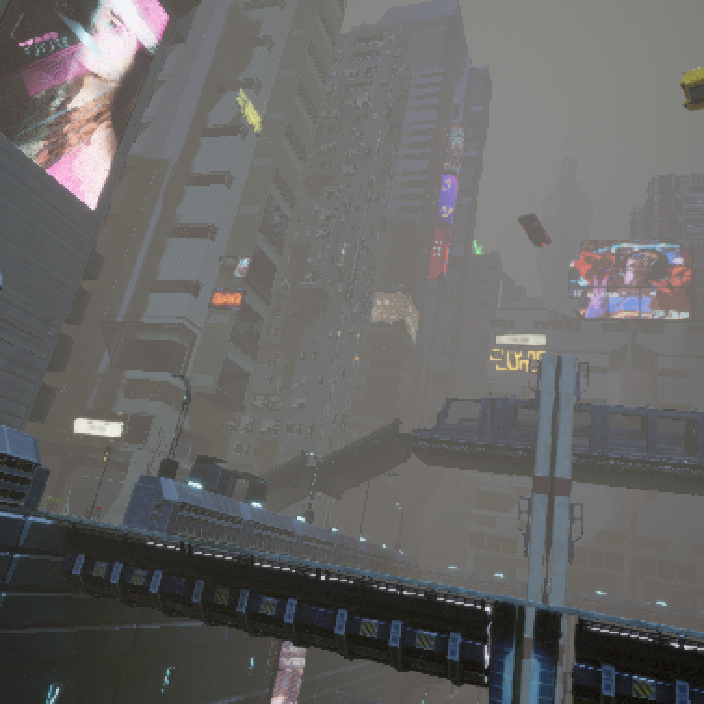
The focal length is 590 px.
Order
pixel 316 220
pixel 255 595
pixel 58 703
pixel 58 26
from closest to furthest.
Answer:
pixel 255 595, pixel 58 703, pixel 58 26, pixel 316 220

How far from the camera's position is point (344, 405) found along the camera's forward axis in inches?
2930

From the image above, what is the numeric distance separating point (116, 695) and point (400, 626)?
12.0 m

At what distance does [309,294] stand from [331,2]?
36.0 m

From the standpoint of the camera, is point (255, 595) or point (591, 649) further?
point (255, 595)

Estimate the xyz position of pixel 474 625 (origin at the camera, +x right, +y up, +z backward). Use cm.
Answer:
(270, -598, -1309)

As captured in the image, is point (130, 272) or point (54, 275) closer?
point (54, 275)

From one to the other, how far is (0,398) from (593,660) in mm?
26322

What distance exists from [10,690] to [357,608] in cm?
985

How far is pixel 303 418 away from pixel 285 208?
23.6 metres

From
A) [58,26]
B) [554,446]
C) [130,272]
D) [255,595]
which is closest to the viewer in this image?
[255,595]

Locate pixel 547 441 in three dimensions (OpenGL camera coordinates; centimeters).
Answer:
(1214, -551, -3676)

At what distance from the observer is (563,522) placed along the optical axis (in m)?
34.7

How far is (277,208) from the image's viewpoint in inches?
2461

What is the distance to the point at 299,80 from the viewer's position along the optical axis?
2571 inches

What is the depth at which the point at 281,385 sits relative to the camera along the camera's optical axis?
74.9 m

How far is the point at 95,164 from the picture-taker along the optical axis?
113 feet

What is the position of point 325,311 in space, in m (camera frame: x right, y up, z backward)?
(-3.14, 5.09, -73.19)

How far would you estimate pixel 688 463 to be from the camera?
34.4 metres

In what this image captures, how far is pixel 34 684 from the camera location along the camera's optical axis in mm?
16953

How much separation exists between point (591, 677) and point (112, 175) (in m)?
32.3

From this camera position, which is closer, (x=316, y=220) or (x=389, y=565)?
(x=389, y=565)

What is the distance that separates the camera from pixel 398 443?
42.9 meters
